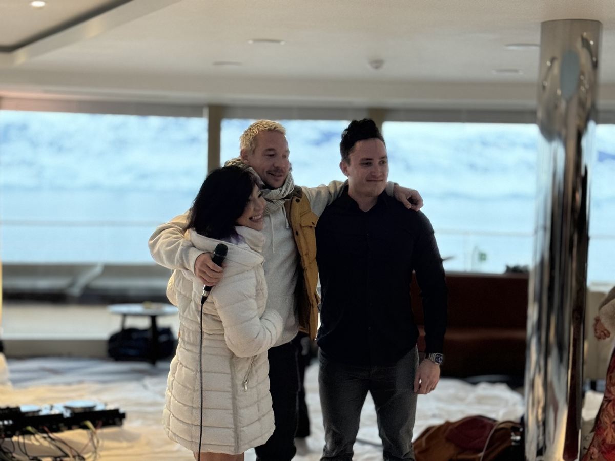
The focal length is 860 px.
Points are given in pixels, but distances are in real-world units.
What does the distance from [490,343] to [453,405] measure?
92cm

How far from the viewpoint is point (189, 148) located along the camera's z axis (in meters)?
7.94

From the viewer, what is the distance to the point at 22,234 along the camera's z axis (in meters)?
8.12

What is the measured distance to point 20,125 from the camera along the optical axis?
7.87m

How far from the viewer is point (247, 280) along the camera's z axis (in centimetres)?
258

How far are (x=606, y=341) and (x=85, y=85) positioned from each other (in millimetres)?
4628

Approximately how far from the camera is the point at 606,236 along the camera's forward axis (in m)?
8.17

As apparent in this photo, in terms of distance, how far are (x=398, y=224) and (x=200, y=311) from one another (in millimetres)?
784

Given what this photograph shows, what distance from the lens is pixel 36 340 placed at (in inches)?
306

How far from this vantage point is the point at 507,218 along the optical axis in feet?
26.5

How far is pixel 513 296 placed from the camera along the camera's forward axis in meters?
7.27

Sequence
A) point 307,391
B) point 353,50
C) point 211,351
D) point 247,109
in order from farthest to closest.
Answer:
point 247,109 → point 307,391 → point 353,50 → point 211,351

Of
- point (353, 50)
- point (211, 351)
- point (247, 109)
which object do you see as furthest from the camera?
point (247, 109)

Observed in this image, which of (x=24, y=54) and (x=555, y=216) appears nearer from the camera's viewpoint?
(x=555, y=216)

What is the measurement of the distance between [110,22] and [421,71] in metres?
2.67

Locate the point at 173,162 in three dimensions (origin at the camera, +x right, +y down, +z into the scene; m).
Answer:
(-1.25, -0.63, 8.01)

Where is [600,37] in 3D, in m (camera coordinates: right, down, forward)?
(1.29, -0.85, 3.77)

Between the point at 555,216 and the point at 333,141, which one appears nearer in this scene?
the point at 555,216

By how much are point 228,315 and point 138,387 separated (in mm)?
4203

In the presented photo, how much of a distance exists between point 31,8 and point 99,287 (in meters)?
4.43

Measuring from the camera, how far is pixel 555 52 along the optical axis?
3.72m

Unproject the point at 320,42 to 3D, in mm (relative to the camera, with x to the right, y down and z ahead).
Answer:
(71, -1070, 4871)
